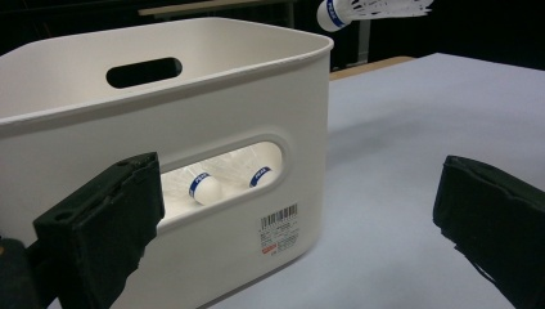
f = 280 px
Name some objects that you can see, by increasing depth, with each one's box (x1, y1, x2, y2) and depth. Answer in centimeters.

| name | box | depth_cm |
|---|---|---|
| white plastic storage bin | [0, 18, 332, 309] | 12.0 |
| white shuttlecock | [162, 164, 222, 205] | 29.7 |
| white shuttlecock | [203, 147, 276, 188] | 30.5 |

